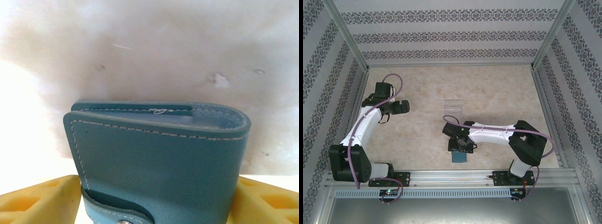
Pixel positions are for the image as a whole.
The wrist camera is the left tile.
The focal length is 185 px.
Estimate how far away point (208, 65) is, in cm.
7.8
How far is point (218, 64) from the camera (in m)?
0.078
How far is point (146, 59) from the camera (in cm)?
8.0
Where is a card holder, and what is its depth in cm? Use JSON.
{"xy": [159, 163], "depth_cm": 7.1}
